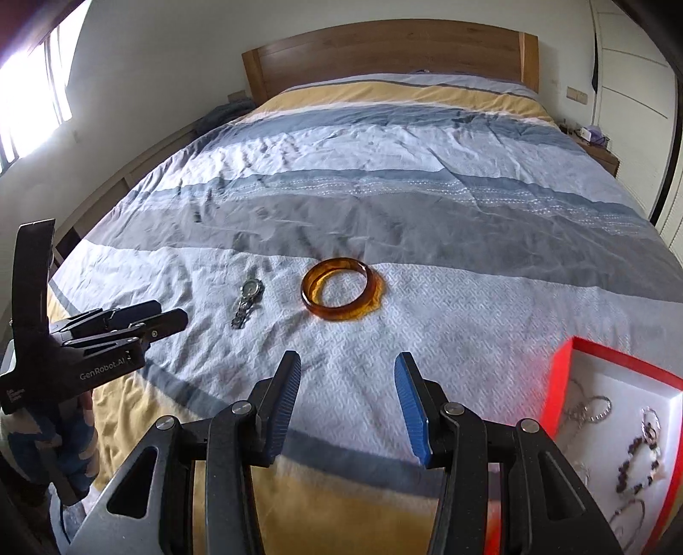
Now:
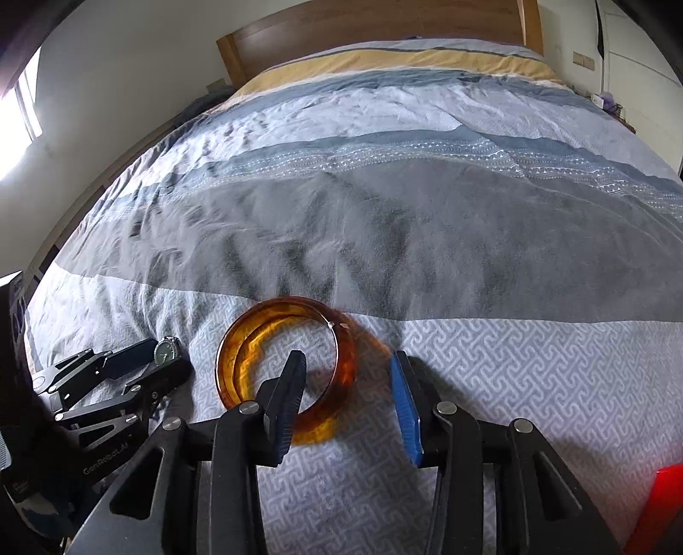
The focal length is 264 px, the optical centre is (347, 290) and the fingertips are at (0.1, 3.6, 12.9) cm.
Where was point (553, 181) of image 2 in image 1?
[495, 208]
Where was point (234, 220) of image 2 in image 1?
[295, 220]
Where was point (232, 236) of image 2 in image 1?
[301, 228]
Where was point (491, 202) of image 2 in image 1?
[447, 219]
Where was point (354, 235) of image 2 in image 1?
[373, 233]
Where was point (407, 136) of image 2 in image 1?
[406, 174]
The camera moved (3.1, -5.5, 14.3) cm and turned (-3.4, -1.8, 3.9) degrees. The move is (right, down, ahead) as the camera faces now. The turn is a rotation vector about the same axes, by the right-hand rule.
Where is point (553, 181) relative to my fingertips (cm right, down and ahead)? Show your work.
In image 1: (495, 208)
Lens distortion: too large to triangulate
Estimated depth: about 16.0 cm
Right of the camera: about 17.6 cm
Down from the camera: about -9.4 cm
Offset = (right, down, depth) - fingertips = (17.6, -9.4, 16.0) - (0.1, 3.6, 12.9) = (17.5, -13.0, 3.1) cm
Between the fingers? no
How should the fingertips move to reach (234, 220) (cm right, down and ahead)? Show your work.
In image 1: (295, 220)
Lens distortion: too large to triangulate
Estimated depth: about 21.2 cm
Right of the camera: about -10.0 cm
Down from the camera: about -6.2 cm
Offset = (right, down, depth) - fingertips = (-10.0, -6.2, 21.2) - (0.1, 3.6, 12.9) = (-10.1, -9.8, 8.3) cm
Between the fingers? no
